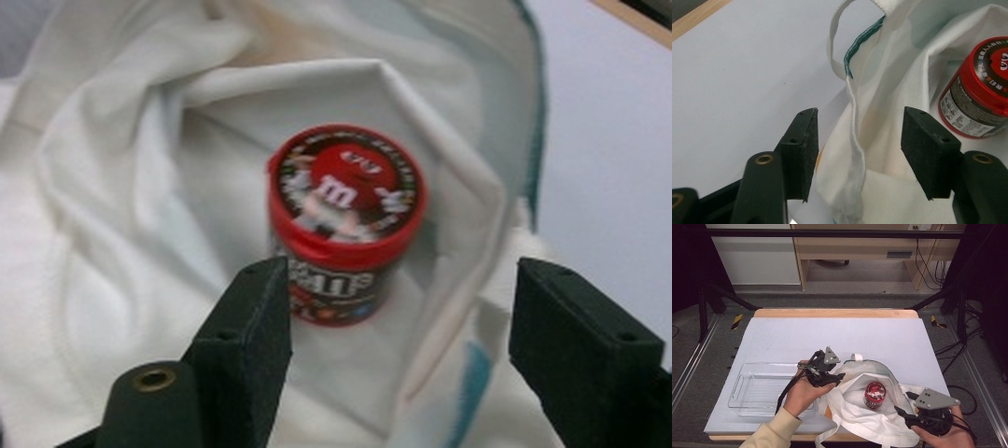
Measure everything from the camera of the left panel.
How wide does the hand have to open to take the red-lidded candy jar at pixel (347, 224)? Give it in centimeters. Around 6 cm.
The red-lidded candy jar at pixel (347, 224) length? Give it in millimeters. Around 91 mm.
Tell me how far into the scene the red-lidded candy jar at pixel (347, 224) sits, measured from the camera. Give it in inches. Around 7 in.
